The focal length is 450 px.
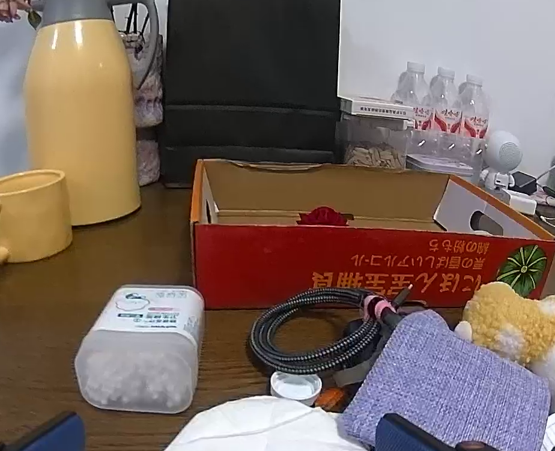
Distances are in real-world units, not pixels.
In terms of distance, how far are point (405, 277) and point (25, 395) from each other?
11.37 inches

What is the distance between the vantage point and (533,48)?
0.762 metres

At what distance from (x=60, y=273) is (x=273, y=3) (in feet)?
1.558

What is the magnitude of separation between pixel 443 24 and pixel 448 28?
0.041 feet

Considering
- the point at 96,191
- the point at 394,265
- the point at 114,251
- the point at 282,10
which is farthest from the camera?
the point at 282,10

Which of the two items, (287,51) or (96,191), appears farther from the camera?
(287,51)

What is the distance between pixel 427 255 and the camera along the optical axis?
0.339 meters

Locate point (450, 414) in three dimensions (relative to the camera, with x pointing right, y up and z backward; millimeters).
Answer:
(83, -84, -185)

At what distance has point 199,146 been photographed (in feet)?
2.148

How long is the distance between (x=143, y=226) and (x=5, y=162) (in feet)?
1.373

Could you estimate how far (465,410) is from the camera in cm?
18.6

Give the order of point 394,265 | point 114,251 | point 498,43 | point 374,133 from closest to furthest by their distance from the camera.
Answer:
point 394,265 → point 114,251 → point 374,133 → point 498,43

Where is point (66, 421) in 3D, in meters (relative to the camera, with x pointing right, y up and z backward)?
(-0.063, -0.057, -0.113)

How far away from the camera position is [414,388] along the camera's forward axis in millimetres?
199

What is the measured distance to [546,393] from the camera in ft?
0.642

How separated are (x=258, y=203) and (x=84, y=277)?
235mm

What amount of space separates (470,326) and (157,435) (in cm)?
20.8

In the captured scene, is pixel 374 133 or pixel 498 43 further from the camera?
pixel 498 43

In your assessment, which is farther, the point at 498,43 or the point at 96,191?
the point at 498,43

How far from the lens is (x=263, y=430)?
19.4cm

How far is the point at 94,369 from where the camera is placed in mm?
213

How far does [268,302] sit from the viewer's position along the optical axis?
338 millimetres

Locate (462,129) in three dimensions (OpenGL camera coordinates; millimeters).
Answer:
(337, 186, -755)
